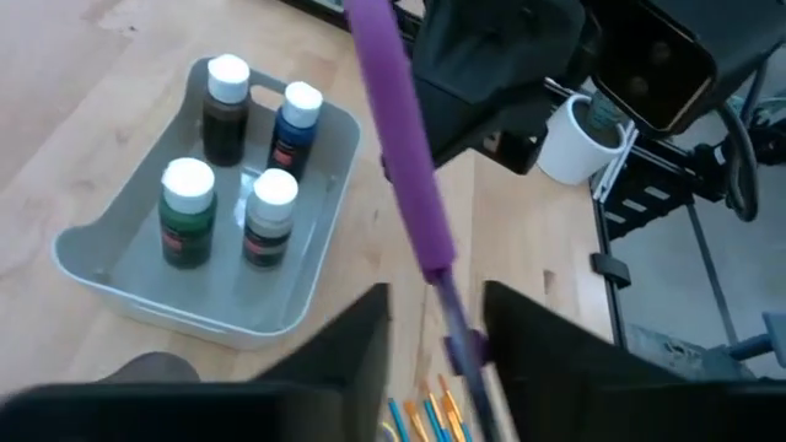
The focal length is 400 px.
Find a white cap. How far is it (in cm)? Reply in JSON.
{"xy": [227, 68], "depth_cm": 27.5}
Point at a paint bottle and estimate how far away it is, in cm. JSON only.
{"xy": [189, 200], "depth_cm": 22.9}
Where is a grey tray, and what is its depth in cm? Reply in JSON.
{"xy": [230, 302], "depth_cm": 29.9}
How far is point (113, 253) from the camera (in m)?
0.273
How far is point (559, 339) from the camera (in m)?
0.070
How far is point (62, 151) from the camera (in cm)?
30.4
